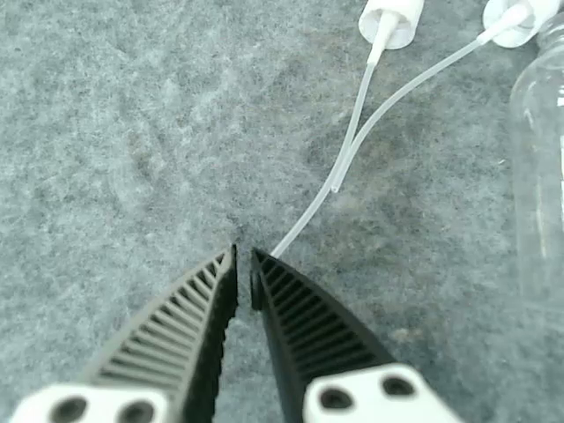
- What distance is the spot at pixel <168, 225> from the camera at in millimetres? Answer in a sentence.
- From the viewpoint of this photo, the spot at pixel <168, 225> is 150 mm away.
- What's the distance from my viewpoint to the spot at pixel <412, 275> in millimetres? Answer in a sentence.
- The picture puts the spot at pixel <412, 275> at a depth of 144 mm.
- What depth does the camera see the spot at pixel <447, 45> at in millimetres? Answer in a sentence.
- From where the picture was taken, the spot at pixel <447, 45> is about 163 mm away.
- Say whether the spot at pixel <367, 226> is located less than 100 mm from the camera that shot this. Answer yes or no.
- no
- Roughly how far is the spot at pixel <367, 226> from the spot at pixel <204, 118> in the actual scene in millimetres? Answer in a sentence.
- Taking depth into account, the spot at pixel <367, 226> and the spot at pixel <204, 118> are 77 mm apart.
- Where along the depth axis is the spot at pixel <204, 118>, counting from the camera in millimetres? Answer in a sentence.
- Relative to the camera, the spot at pixel <204, 118> sits at a depth of 158 mm.
